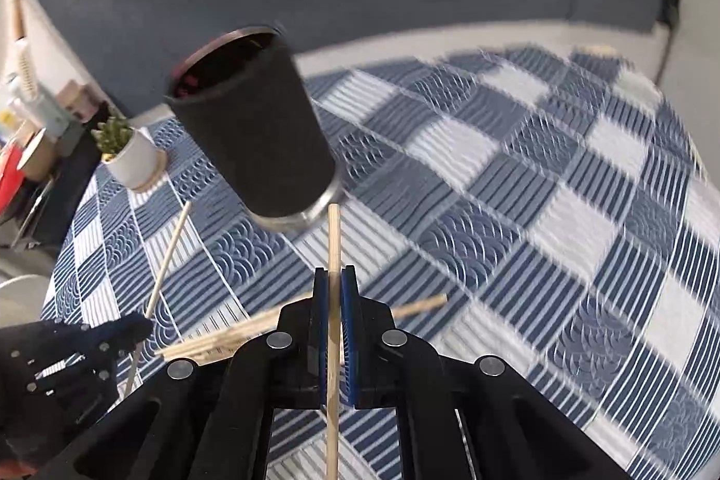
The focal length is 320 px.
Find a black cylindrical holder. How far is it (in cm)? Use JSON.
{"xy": [238, 93], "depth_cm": 19.4}
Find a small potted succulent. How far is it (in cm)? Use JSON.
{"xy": [131, 156], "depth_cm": 38.3}
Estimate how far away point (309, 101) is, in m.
0.249
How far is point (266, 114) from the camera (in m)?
0.215
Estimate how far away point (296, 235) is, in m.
0.304
